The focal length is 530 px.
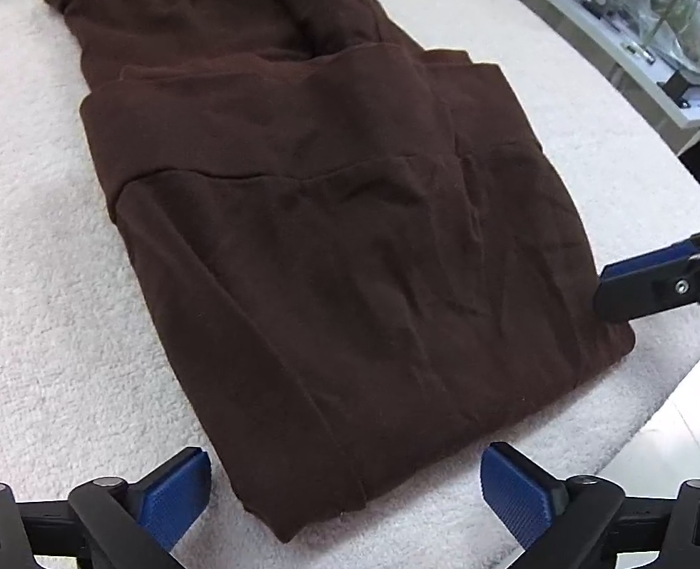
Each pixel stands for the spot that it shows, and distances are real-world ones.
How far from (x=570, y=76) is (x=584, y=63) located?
50 mm

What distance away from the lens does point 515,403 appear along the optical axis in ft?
0.635

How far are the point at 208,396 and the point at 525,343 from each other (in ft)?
0.416

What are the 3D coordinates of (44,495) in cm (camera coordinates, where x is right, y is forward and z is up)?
(-9.7, 14.0, -6.5)

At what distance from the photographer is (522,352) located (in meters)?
0.205

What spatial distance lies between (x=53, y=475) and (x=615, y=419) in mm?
232

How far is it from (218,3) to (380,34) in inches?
3.52

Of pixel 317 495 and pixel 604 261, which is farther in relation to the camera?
pixel 604 261

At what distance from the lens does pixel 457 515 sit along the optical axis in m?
0.175

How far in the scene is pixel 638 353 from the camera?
24.9 centimetres

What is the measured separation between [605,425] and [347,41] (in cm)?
22.0

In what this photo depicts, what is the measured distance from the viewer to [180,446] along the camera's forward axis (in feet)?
0.535

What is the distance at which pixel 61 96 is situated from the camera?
0.229 metres

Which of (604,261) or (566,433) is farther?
(604,261)

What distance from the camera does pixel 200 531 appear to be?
150 millimetres

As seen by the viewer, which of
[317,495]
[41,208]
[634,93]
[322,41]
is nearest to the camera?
[317,495]

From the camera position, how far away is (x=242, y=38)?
238 mm

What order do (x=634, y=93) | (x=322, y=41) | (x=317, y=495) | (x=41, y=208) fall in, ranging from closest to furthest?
(x=317, y=495) < (x=41, y=208) < (x=322, y=41) < (x=634, y=93)

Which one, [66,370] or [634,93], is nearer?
[66,370]

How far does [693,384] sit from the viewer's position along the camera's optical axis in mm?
1311

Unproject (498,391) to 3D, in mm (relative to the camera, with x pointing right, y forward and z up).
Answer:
(56, 192, -39)

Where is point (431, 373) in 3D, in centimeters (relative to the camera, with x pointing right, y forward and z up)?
(2.8, 18.3, -3.1)

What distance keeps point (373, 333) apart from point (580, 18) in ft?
1.721
